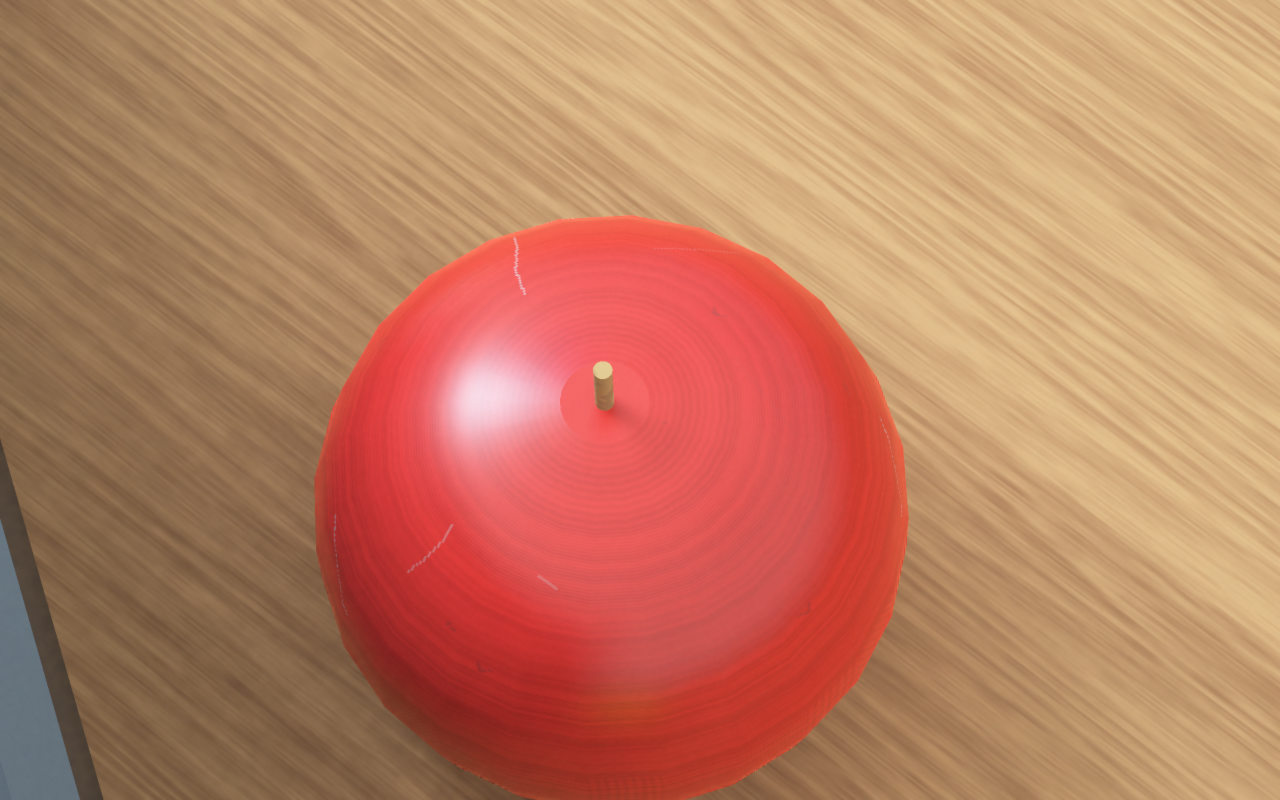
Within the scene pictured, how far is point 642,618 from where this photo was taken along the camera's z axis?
2.119 ft

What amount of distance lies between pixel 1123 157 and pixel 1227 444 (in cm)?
4.9

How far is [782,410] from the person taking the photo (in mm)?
654

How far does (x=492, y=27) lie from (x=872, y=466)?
12.6cm

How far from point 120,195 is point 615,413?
0.128 meters

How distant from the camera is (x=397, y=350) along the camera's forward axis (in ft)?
2.184

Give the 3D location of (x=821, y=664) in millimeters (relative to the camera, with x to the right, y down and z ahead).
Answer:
(24, 35, 662)

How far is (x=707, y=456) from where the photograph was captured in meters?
0.648

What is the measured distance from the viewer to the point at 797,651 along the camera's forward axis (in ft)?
2.154

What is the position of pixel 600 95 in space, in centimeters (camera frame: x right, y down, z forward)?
(-0.6, -4.6, 75.2)

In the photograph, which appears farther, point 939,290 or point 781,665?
point 939,290

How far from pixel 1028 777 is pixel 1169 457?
0.054m

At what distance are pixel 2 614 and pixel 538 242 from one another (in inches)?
4.40

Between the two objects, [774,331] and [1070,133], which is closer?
[774,331]

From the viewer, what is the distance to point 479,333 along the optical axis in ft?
2.158

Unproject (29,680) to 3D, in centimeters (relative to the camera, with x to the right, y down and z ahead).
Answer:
(-7.2, 3.3, 58.7)

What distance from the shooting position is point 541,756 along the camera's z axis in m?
0.660

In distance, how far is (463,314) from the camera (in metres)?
0.662

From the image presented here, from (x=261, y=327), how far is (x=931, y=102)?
107 millimetres

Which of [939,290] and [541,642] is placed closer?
[541,642]

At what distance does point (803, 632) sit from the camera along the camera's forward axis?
656 millimetres
